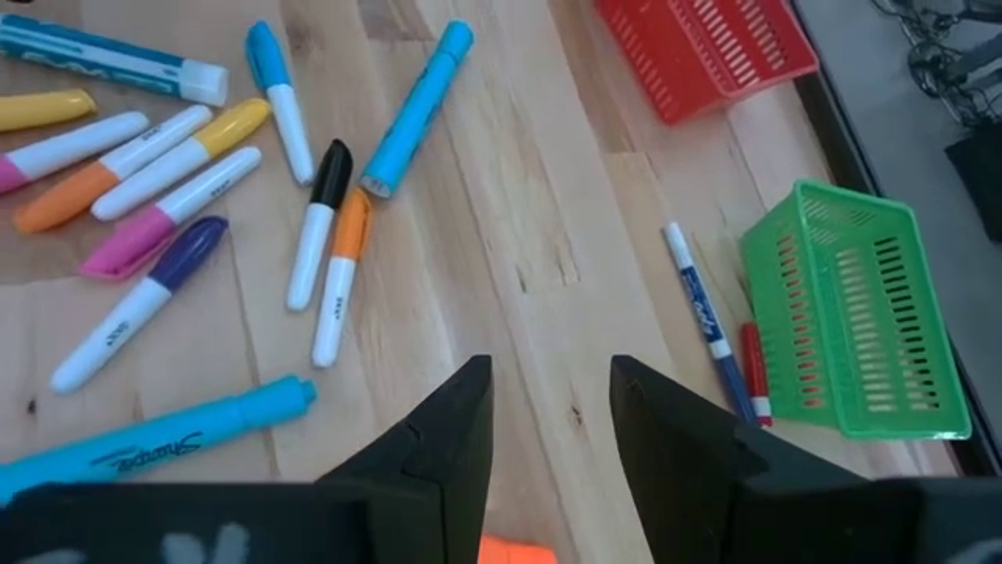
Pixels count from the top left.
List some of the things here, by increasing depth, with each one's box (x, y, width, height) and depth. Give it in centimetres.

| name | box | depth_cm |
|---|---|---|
| light blue marker | [0, 374, 316, 132] | 18.0 |
| pink marker | [0, 111, 149, 83] | 20.0 |
| orange marker | [14, 105, 197, 128] | 20.4 |
| yellow marker | [0, 89, 96, 43] | 20.6 |
| pink marker | [80, 147, 181, 133] | 20.9 |
| purple marker | [50, 216, 179, 177] | 21.4 |
| light blue marker | [0, 13, 229, 94] | 21.6 |
| yellow marker | [91, 99, 180, 122] | 23.8 |
| black marker | [287, 139, 65, 173] | 24.6 |
| orange marker | [312, 188, 59, 180] | 24.6 |
| light blue marker | [360, 20, 114, 177] | 25.1 |
| red plastic basket | [597, 0, 220, 124] | 31.2 |
| red marker | [741, 323, 31, 103] | 32.4 |
| green plastic basket | [741, 180, 230, 259] | 36.7 |

